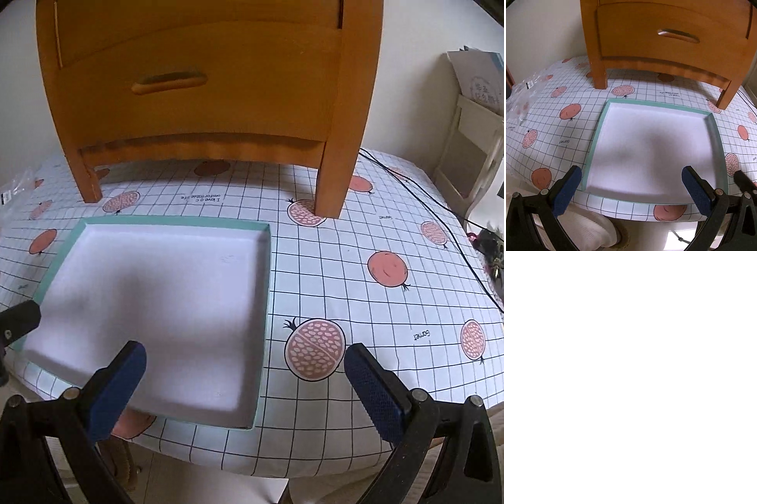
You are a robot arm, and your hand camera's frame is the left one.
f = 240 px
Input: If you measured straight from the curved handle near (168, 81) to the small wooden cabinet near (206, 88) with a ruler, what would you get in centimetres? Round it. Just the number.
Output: 5
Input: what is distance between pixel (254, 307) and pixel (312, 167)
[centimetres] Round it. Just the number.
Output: 20
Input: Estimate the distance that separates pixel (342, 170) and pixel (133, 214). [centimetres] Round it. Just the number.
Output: 33
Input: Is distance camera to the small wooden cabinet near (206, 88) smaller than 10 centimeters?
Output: no
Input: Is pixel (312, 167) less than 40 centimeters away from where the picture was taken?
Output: yes
